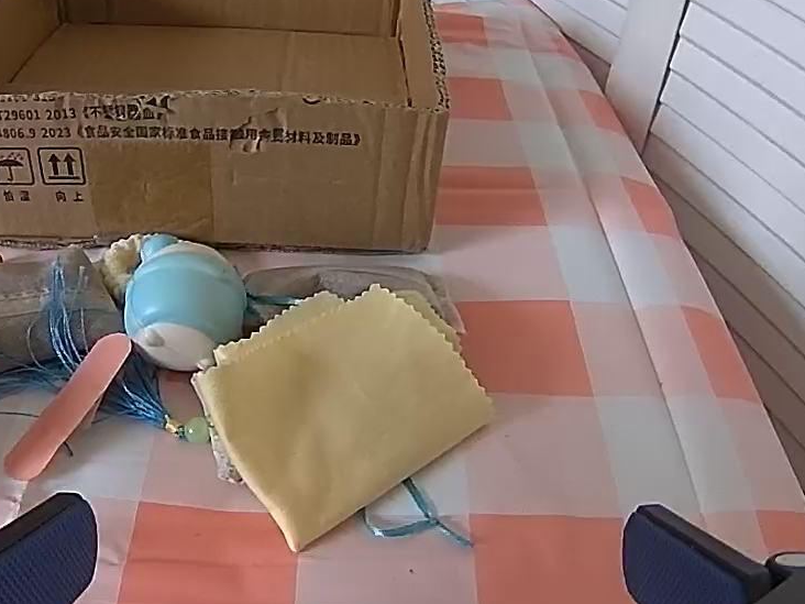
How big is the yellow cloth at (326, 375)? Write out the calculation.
True size ~ 7.0 cm
Edge pixels: (285, 312), (397, 482)
Size in the image = sqrt((397 - 285)**2 + (482 - 312)**2) = 204 px
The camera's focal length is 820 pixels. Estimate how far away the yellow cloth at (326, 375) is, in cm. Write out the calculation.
Distance = focal length * true size / size in the image = 820 * 7.0 / 204 = 28.1 cm
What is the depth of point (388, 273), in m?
0.328
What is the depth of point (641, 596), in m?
0.129
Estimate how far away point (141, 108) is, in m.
0.311
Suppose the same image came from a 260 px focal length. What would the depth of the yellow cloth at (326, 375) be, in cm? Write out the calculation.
Distance = focal length * true size / size in the image = 260 * 7.0 / 204 = 8.9 cm
